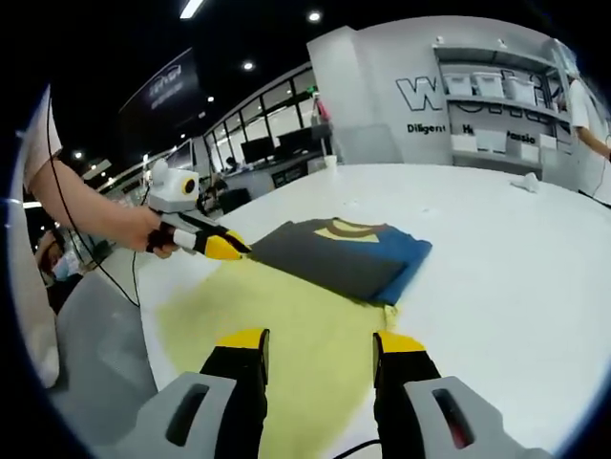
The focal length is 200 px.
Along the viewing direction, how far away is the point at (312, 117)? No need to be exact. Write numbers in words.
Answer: Two hundred forty-two centimetres
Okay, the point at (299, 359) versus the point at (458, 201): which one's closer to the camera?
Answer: The point at (299, 359)
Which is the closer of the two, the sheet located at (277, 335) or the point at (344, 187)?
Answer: The sheet located at (277, 335)
